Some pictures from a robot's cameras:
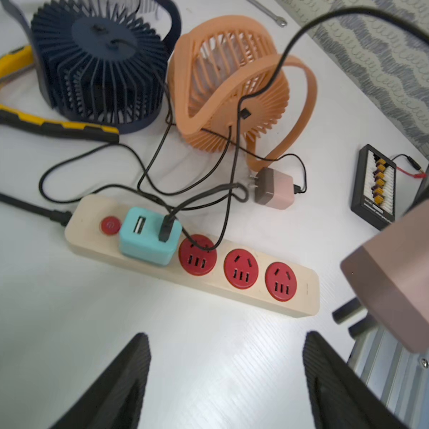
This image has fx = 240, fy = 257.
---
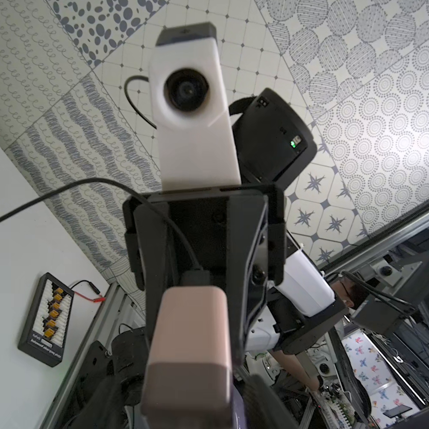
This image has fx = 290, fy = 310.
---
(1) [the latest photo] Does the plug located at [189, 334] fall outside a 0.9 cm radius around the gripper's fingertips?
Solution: yes
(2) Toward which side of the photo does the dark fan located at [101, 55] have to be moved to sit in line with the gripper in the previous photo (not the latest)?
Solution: right
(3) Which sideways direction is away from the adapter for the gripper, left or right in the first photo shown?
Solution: right
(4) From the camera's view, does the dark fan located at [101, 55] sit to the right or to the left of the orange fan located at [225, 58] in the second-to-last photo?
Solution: left
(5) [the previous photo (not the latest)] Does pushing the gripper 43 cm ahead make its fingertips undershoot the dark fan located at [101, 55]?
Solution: no
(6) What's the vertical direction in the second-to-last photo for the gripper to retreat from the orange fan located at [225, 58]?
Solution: down
